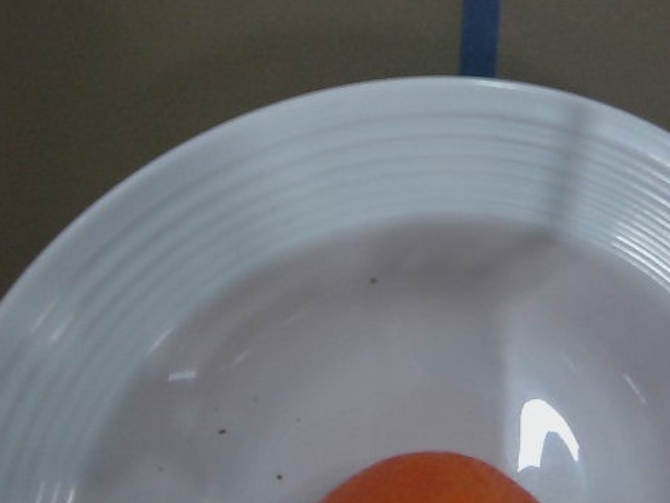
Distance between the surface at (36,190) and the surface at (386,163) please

85 millimetres

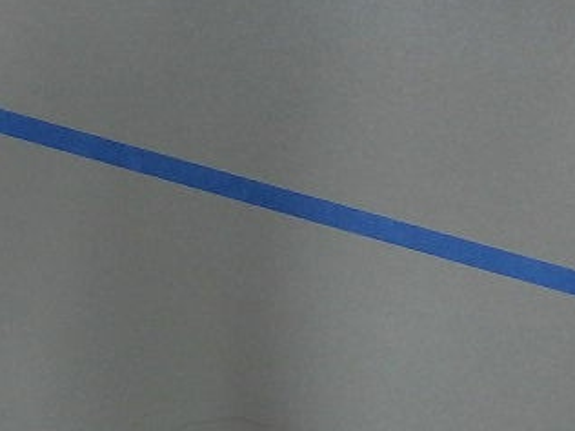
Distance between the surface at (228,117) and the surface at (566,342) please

167 millimetres

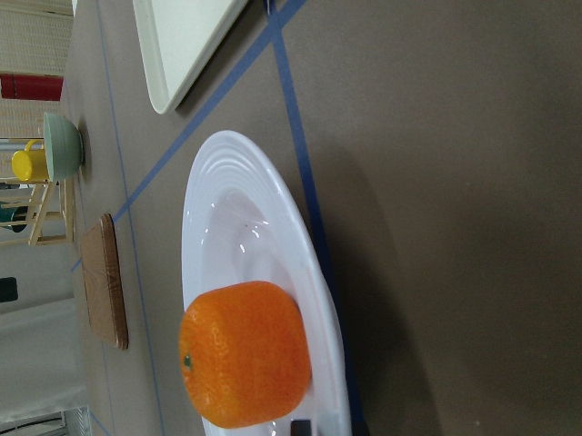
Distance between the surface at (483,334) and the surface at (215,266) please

176 millimetres

